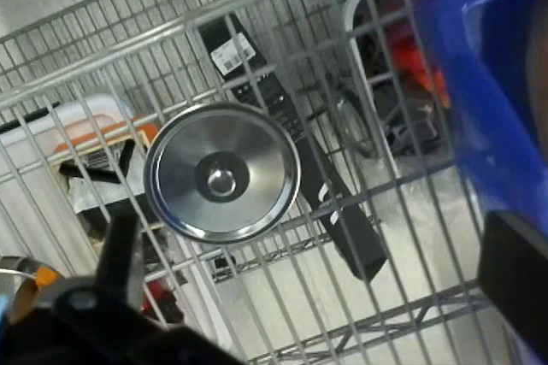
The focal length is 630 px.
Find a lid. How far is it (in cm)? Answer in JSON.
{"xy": [222, 165], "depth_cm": 39.7}
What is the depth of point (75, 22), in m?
1.02
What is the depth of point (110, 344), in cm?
9.8
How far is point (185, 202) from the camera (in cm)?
40.1
